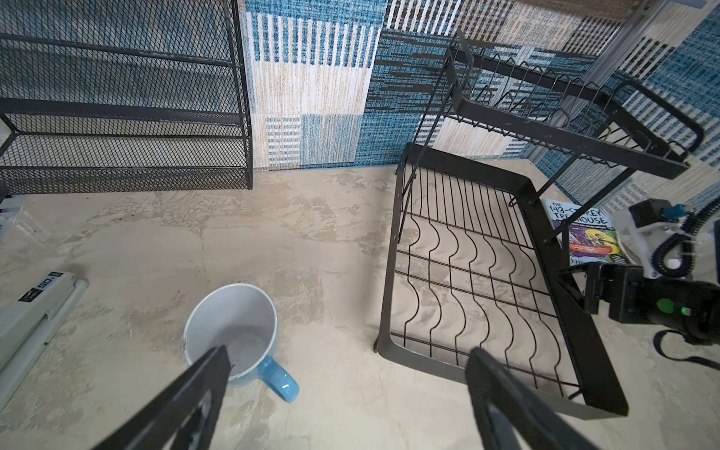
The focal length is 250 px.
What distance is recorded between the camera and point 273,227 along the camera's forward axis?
0.435m

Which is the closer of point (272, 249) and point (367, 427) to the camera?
point (367, 427)

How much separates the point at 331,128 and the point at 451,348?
0.426 meters

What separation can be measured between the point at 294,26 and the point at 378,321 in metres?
0.434

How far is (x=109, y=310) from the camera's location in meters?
0.316

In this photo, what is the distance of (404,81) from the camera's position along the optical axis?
0.494 meters

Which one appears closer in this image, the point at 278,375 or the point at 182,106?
the point at 278,375

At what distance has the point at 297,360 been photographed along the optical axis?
317 mm

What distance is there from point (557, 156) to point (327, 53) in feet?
2.307

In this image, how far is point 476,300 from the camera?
403 millimetres

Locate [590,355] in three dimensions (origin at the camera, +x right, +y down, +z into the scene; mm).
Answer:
(342, 181, 354)

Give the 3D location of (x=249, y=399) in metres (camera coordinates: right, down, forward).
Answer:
(-0.111, 0.192, 0.285)

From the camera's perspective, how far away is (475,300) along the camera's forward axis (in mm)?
403

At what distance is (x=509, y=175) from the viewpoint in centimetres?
57.4

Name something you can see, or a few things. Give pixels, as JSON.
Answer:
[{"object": "mug", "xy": [230, 331]}]

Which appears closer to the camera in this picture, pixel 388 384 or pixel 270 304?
pixel 270 304

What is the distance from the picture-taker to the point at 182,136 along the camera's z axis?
16.45 inches

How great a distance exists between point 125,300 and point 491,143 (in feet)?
2.637
